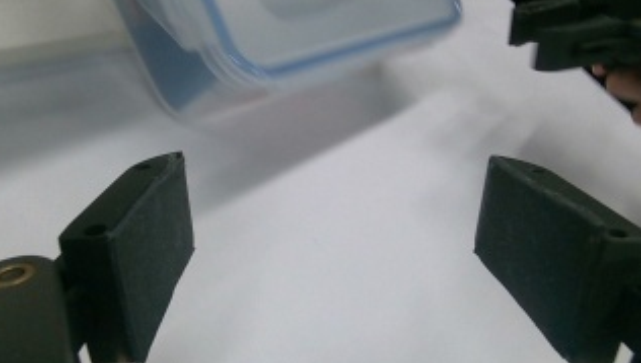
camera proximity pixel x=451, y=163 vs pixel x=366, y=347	Pixel x=366, y=347.
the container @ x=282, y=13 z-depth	178 mm.
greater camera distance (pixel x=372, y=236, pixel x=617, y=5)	Pixel x=617, y=5.
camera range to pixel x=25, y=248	146 mm.
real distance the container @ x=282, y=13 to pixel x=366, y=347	143 mm.
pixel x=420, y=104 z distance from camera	322 mm.
